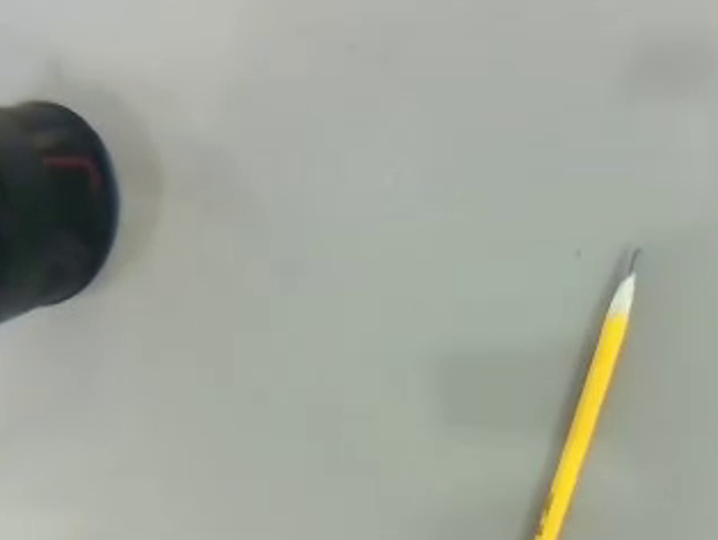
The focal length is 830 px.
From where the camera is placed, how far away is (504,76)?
0.917ft

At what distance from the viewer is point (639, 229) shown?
0.278 metres

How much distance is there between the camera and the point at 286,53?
11.55 inches

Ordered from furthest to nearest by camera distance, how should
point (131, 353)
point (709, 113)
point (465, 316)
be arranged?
1. point (131, 353)
2. point (465, 316)
3. point (709, 113)

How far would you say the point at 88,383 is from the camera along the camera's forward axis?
1.082 feet

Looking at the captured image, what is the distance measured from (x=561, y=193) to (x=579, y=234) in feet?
0.052

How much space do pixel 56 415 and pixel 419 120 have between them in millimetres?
192

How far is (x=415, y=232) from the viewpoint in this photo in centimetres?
29.4

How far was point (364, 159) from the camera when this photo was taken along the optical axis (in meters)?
0.294

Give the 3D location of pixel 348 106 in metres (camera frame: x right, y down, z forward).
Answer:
(-0.005, -0.058, 0.292)

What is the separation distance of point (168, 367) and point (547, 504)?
156 mm

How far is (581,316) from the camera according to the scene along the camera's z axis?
287mm

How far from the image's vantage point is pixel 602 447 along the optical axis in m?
0.293

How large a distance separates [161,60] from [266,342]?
11.3 centimetres

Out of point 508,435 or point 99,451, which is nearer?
point 508,435

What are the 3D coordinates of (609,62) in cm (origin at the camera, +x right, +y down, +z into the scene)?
(8.3, -7.3, 27.2)

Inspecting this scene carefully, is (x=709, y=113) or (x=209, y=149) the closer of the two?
(x=709, y=113)

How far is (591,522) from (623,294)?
0.299 ft

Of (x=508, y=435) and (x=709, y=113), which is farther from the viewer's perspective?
(x=508, y=435)

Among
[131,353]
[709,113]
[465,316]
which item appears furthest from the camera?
[131,353]

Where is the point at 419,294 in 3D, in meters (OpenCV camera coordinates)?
(0.022, 0.009, 0.297)

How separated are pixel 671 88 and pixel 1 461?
1.032ft

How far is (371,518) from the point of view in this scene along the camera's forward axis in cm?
31.5
